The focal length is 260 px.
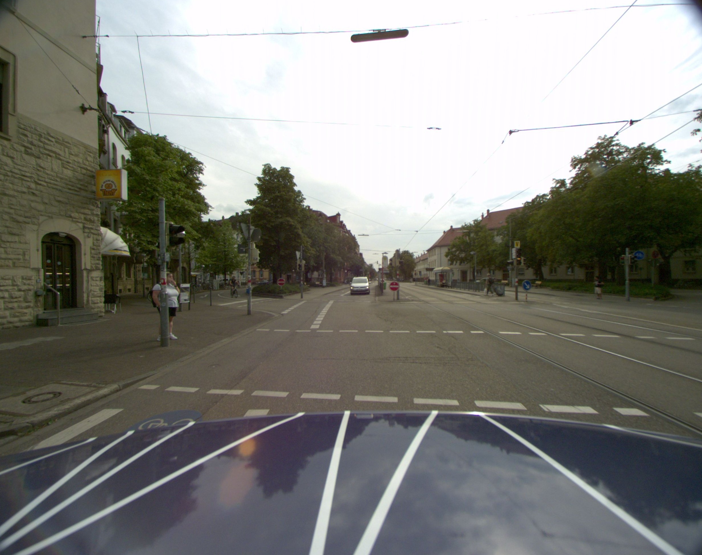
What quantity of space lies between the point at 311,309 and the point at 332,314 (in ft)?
7.52

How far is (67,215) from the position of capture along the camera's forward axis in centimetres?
809

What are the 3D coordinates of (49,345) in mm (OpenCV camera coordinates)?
(-7034, 1593, 5908)

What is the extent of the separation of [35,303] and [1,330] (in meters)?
0.94

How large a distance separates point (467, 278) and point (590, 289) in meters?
44.5

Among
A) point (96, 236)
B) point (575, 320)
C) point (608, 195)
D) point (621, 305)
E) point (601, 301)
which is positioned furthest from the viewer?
point (608, 195)

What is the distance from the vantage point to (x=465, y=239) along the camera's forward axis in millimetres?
63848

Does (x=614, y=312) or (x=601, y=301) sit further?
(x=601, y=301)

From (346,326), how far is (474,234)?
60012mm

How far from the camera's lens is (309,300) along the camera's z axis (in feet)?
63.6

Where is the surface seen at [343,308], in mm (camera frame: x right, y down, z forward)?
(-416, 1667, 13837)

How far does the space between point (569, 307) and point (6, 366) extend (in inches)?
804

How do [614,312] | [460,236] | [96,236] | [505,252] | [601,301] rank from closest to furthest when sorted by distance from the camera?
[96,236]
[614,312]
[601,301]
[505,252]
[460,236]

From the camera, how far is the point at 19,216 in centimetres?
694

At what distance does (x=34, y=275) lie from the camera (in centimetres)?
720

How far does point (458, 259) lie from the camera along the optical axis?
202 ft

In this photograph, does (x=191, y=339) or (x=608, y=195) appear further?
(x=608, y=195)

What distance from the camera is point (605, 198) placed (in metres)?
20.9

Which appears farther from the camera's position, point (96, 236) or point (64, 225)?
point (96, 236)

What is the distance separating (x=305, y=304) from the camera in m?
16.7

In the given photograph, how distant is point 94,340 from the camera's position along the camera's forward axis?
6525mm

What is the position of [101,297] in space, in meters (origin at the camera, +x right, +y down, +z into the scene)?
(-8.79, 0.71, 8.99)

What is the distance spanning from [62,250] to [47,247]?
0.41 m
